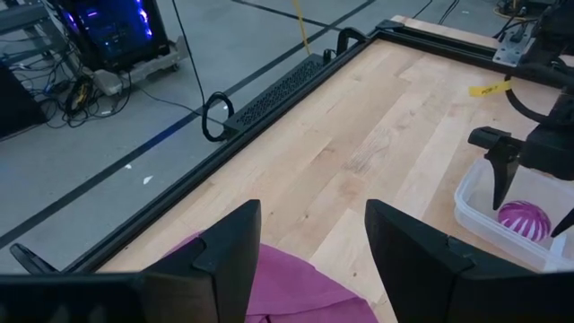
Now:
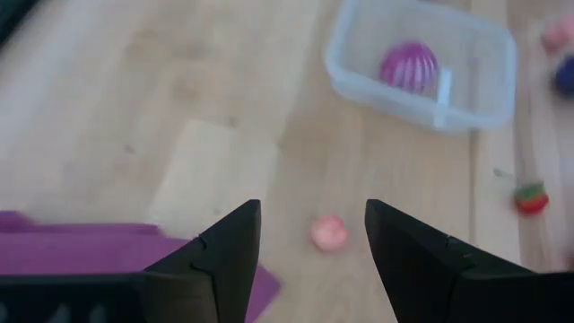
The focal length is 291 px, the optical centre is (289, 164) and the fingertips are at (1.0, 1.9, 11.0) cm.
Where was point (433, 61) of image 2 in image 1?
[547, 223]
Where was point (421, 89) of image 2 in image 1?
[535, 238]
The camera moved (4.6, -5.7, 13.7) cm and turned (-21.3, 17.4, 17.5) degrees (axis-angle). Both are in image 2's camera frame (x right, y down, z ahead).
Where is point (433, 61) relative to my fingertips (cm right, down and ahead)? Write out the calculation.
Same point in image 1: (547, 223)
Lens distortion: small, but the shift is too small to rely on once the turn is undone
Depth by eye ≈ 28.0 cm
Right of the camera ≈ 14.0 cm
Down from the camera ≈ -10.0 cm
From the fingertips = (right, down, depth) − fingertips = (14.0, -10.0, 28.0) − (1.0, 1.9, 11.0) = (13.0, -11.9, 17.0) cm
Would closing now pinch that exact spot? no
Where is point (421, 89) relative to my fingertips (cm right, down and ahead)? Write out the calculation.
Same point in image 1: (535, 238)
Lens distortion: small, but the shift is too small to rely on once the turn is undone
Depth by eye ≈ 28.0 cm
Right of the camera ≈ 12.9 cm
Down from the camera ≈ -7.3 cm
From the fingertips = (right, down, depth) − fingertips = (12.9, -7.3, 28.0) − (1.0, 1.9, 11.0) = (11.9, -9.2, 17.0) cm
Would closing now pinch that exact spot? no
